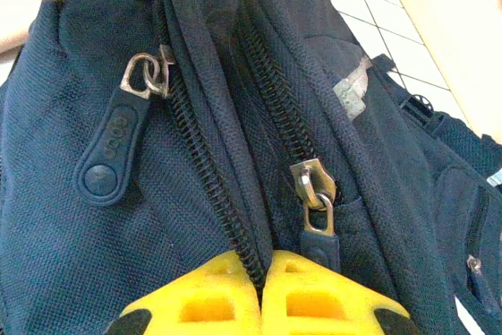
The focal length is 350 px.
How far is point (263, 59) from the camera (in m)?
0.100
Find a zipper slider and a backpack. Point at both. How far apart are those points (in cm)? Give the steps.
Zipper slider: at (101, 180), depth ≈ 9.9 cm
Backpack: at (191, 111), depth ≈ 9.4 cm
Gap across the image ≈ 3.2 cm
Depth gap = 9.9 − 9.4 = 0.5 cm
Straight-line distance = √(gap across the image² + depth gap²) = √(3.2² + 0.5²) = 3.2 cm
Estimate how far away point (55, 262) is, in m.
0.101
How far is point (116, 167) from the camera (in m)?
0.101
